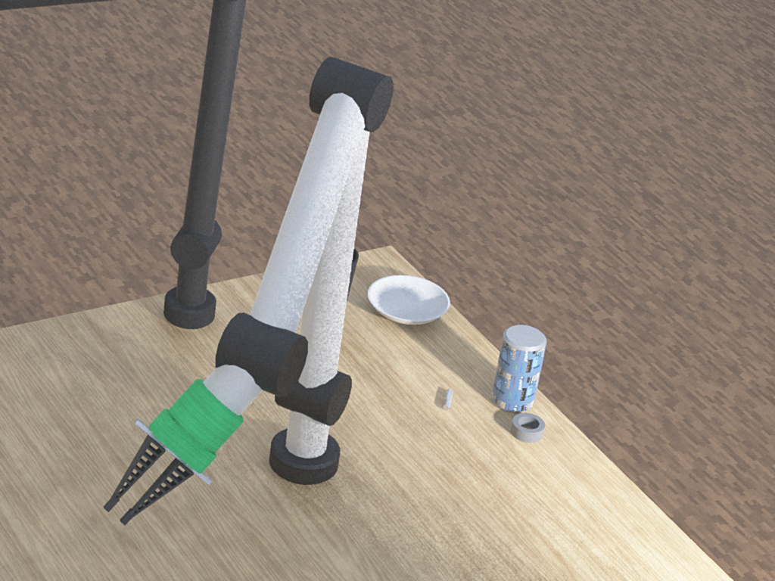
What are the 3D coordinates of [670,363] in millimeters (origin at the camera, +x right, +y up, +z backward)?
(667, -172, -5030)

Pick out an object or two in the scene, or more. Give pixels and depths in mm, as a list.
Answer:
- bowl (409, 299): 3456 mm

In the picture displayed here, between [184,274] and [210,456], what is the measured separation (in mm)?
827

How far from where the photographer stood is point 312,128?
576.2cm

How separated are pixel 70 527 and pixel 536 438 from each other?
722 millimetres

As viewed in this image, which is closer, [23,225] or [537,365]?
[537,365]

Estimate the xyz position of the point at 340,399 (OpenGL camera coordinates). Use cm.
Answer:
(-6.6, -15.1, -297.9)

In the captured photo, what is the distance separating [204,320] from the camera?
10.852 feet

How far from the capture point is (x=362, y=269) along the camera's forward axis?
352.0 cm

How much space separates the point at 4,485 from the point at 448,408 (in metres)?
0.68

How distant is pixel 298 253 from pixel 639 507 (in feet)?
2.61

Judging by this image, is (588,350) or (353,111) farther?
(588,350)

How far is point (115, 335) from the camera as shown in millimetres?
3271

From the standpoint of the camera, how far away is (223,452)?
120.61 inches

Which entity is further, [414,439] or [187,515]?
[414,439]

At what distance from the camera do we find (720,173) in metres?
5.85

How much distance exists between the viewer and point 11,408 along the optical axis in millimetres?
3083

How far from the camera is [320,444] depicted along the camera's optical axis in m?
3.02
